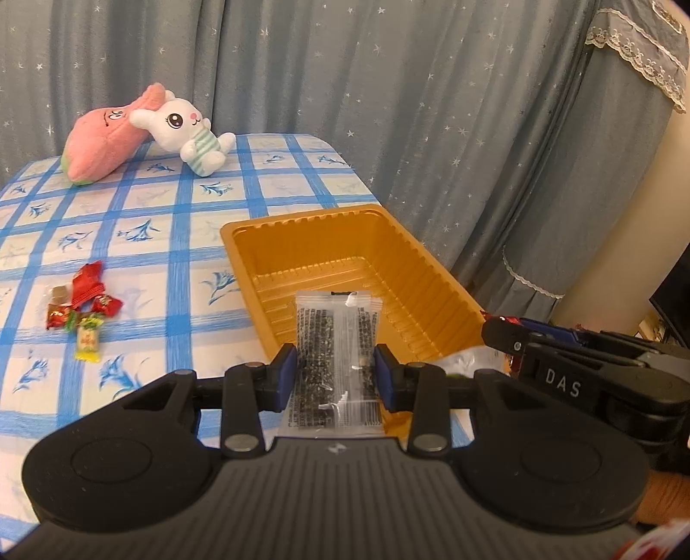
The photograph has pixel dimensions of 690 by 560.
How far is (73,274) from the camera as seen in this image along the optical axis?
30.4 centimetres

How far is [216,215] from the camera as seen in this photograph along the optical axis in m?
0.44

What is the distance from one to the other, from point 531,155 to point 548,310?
655mm

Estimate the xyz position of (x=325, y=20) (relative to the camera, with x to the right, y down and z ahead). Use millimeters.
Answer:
(-26, -612, 604)

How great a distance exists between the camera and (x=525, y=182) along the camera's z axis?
3.724ft

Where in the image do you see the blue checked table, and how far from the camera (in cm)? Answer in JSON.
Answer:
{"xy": [181, 216], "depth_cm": 42.4}

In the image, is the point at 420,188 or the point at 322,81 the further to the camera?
the point at 420,188

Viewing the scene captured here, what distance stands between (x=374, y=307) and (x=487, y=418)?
0.302ft

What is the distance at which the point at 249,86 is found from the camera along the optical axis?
634mm

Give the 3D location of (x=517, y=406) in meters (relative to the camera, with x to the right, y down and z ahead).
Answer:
(0.051, 0.038, 0.075)

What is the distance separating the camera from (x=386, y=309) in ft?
1.21

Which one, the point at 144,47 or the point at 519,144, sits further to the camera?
the point at 519,144

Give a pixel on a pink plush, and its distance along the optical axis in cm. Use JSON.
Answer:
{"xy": [104, 138], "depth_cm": 40.1}

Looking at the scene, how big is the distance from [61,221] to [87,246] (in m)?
0.11

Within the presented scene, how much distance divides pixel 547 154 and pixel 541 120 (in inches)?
5.20

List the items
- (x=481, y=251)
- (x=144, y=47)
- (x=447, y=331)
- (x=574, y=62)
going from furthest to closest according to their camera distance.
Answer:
(x=481, y=251), (x=574, y=62), (x=144, y=47), (x=447, y=331)

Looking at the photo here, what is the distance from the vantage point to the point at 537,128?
959 millimetres

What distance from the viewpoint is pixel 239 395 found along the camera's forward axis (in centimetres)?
8.0

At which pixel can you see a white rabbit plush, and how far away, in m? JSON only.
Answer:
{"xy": [186, 129], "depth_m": 0.445}

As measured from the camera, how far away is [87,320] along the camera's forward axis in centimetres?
25.2

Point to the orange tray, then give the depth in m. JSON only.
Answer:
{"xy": [302, 241], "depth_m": 0.377}
